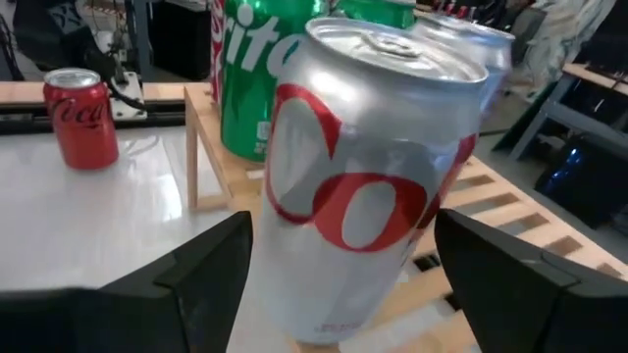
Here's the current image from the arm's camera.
Prompt: If this photo were cut into a left photo and a right photo, which one, right or left, would the red can at pixel (75, 88) mostly be missing from?
Response: right

Prompt: Suppose the silver can at pixel (485, 43) and the red can at pixel (75, 88) traded spots. Would the silver can at pixel (485, 43) then be farther from the camera than the red can at pixel (75, 88)?
Response: yes

Prompt: Compared with the silver can at pixel (485, 43), which side edge of the frame is the red can at pixel (75, 88) farther from, left or right?
Response: right

Prompt: If a flash went off at the camera, which object would its light reach last, the red can at pixel (75, 88) or the silver can at pixel (485, 43)?
Response: the red can

